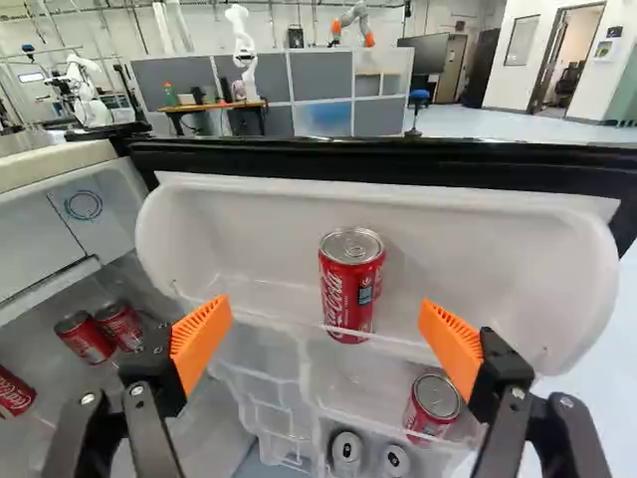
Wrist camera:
estimated depth of pixel 507,239 ... 18.7 cm
3D distance between pixel 140,446 and the upright red can @ 348,289 ... 14.2 cm
camera depth of the upright red can @ 348,289 ... 19.0 cm
pixel 374,253 distance from pixel 383,176 ... 6.0 cm
camera range to pixel 383,176 ... 18.6 cm
depth diff pixel 216,214 - pixel 374,253 ... 7.3 cm
